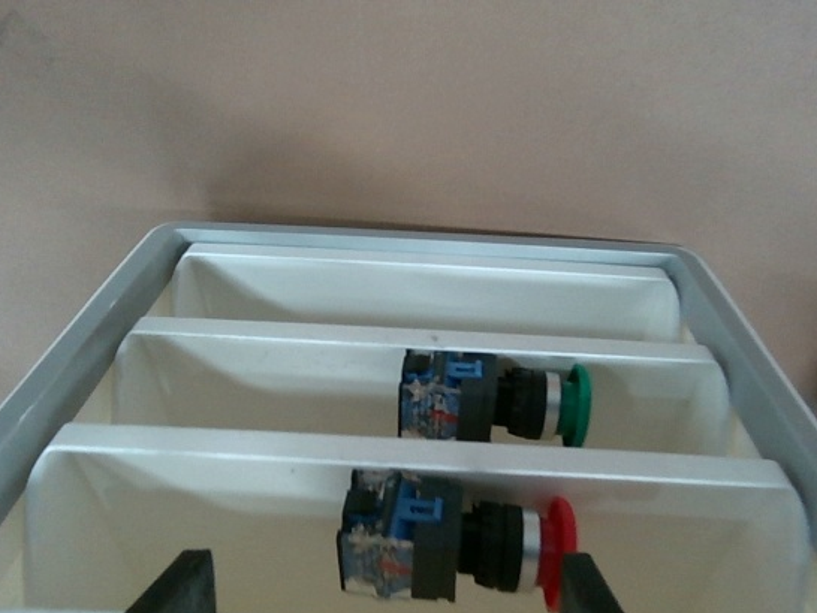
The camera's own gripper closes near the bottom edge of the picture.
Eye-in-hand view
(1) Determine how far the end effector tips are from the red-capped button located at (458, 538).
Solution: approximately 0.032 m
(2) Determine how far the end effector tips are from the green-capped button located at (496, 402).
Solution: approximately 0.095 m
(3) Determine how far the end effector tips are from the drawer located at (421, 449).
Solution: approximately 0.047 m
